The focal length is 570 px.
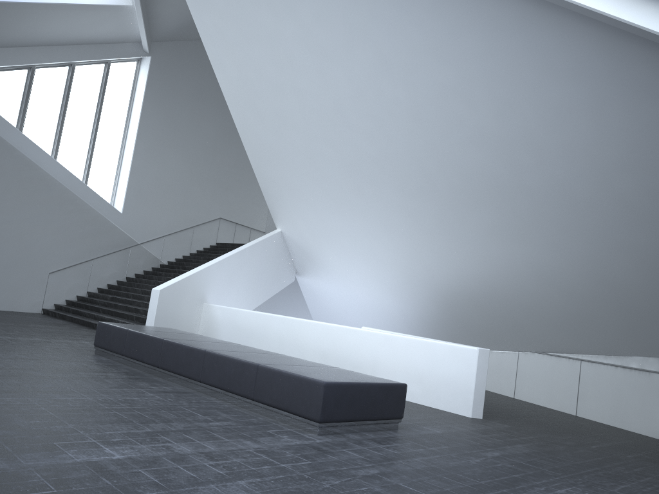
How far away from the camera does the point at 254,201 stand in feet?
87.9

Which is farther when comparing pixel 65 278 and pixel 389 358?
pixel 65 278

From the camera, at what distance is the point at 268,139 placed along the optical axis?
49.1ft

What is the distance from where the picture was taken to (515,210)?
1000cm

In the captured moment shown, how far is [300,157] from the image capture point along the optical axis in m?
14.3

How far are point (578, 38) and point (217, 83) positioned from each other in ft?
62.6

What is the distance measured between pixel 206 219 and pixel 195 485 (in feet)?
67.8

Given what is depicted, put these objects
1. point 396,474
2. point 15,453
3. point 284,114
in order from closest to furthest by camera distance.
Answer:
point 15,453 < point 396,474 < point 284,114

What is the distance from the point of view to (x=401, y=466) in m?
5.30

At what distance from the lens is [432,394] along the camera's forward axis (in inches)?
373

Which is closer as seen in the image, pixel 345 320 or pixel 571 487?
pixel 571 487

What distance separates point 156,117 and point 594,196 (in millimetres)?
16898

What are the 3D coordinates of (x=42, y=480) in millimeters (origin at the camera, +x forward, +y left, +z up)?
(3618, 1818, -1483)

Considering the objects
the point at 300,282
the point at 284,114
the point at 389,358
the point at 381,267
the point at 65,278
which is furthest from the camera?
the point at 300,282

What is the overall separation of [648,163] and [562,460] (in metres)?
4.02

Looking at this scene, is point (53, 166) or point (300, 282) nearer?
point (53, 166)

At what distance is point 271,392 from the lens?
6.65m

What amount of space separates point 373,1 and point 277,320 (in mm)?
6792

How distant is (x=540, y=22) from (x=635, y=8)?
135 centimetres

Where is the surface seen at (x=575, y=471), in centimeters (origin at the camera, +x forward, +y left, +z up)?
(615, -265, -242)

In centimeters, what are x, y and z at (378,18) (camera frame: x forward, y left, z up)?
(932, -79, 374)

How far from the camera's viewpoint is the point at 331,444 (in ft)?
18.8

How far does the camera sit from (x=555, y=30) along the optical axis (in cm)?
727
